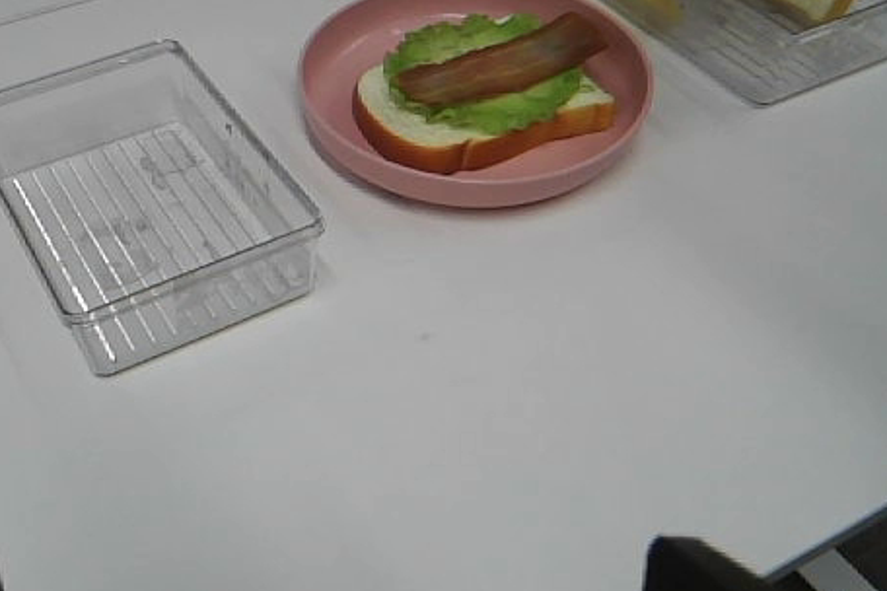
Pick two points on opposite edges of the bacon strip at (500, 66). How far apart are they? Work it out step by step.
Physical span ≈ 12.4 cm
Opposite edges: (411, 98), (600, 31)
Apparent span = √((600 − 411)² + (98 − 31)²) = 201 px
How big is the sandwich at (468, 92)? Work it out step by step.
Physical span ≈ 13.4 cm
Opposite edges: (356, 118), (578, 68)
Apparent span = √((578 − 356)² + (118 − 68)²) = 228 px
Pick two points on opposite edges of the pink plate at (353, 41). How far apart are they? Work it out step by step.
Physical span ≈ 20.4 cm
Opposite edges: (302, 92), (650, 92)
Apparent span = 650 − 302 = 348 px
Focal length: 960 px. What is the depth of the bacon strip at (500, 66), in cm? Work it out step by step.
Depth = focal length × physical span / apparent span = 960 × 12.4 / 201 = 59.2 cm
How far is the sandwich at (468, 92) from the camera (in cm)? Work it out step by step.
Depth = focal length × physical span / apparent span = 960 × 13.4 / 228 = 56.4 cm
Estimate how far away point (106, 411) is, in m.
0.452
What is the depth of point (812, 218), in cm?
52.7
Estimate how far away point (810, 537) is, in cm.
40.0
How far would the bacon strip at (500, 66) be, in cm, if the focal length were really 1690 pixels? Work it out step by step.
Depth = focal length × physical span / apparent span = 1690 × 12.4 / 201 = 104.3 cm
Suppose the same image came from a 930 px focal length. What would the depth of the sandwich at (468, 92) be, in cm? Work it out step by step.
Depth = focal length × physical span / apparent span = 930 × 13.4 / 228 = 54.7 cm
